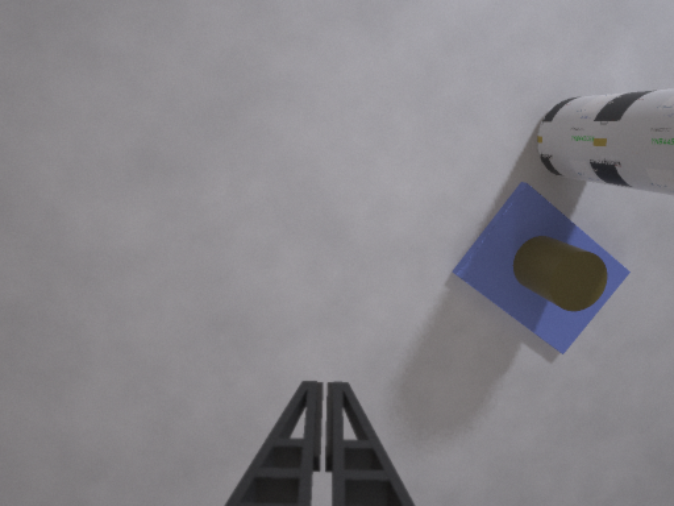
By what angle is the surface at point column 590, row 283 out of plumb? 90°
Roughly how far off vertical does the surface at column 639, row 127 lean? 0°
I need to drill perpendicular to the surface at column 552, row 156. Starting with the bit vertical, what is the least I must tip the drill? 90°
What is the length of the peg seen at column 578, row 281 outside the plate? 2 inches
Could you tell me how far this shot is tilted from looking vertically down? 17°
